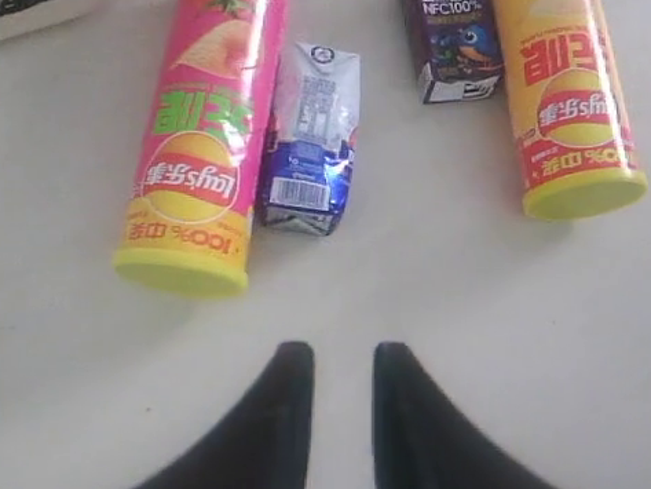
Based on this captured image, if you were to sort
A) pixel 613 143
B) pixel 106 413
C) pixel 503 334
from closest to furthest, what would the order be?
pixel 106 413 → pixel 613 143 → pixel 503 334

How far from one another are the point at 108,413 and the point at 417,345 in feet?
1.066

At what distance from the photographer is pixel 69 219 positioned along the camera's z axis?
40.8cm

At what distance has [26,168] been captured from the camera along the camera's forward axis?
415mm

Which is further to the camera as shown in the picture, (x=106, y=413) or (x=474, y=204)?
(x=474, y=204)

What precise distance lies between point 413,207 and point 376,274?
0.167ft

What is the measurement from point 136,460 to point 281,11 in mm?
349

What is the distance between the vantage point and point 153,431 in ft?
0.317

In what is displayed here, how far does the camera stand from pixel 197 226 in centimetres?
34.0

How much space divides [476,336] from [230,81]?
0.676ft

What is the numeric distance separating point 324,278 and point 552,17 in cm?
20.7

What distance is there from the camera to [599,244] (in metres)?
0.431

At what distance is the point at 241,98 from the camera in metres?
0.368

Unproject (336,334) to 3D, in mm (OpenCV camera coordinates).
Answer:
(7, 53, 400)

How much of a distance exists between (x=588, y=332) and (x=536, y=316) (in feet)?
0.111

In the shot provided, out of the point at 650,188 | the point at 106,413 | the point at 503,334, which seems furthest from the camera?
the point at 650,188

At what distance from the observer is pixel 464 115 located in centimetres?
44.9

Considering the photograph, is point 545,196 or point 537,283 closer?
point 545,196

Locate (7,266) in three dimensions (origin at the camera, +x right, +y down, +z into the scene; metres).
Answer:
(-0.181, 0.012, 0.397)

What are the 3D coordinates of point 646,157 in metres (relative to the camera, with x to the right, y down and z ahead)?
(0.217, -0.059, 0.452)

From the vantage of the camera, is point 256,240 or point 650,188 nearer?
point 256,240

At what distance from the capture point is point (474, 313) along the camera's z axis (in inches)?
16.18

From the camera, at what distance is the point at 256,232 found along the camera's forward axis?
0.414 metres
